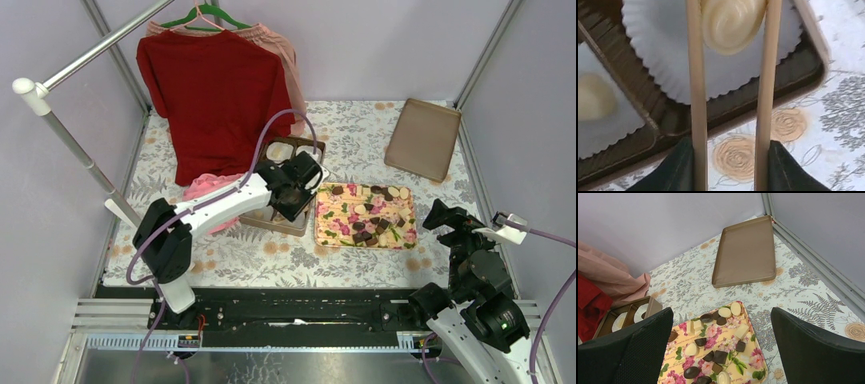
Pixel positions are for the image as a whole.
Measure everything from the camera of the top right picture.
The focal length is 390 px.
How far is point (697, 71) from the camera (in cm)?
14.3
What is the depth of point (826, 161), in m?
0.27
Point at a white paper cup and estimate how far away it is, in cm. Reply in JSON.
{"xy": [658, 52], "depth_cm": 22.2}
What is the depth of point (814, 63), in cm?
18.8
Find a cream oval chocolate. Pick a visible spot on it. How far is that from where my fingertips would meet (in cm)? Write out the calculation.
Where the fingertips would meet: pixel (734, 146), depth ≈ 14.9 cm
Cream oval chocolate: pixel (731, 2), depth ≈ 13.8 cm
Ahead = object depth − fingertip depth = 13.8 − 14.9 = -1.1 cm
Right of the fingertips ≈ -0.1 cm
Down from the fingertips ≈ -5.3 cm
Straight-line distance = √(ahead² + right² + down²) = √((-1.1)² + (-0.1)² + (-5.3)²) = 5.4 cm
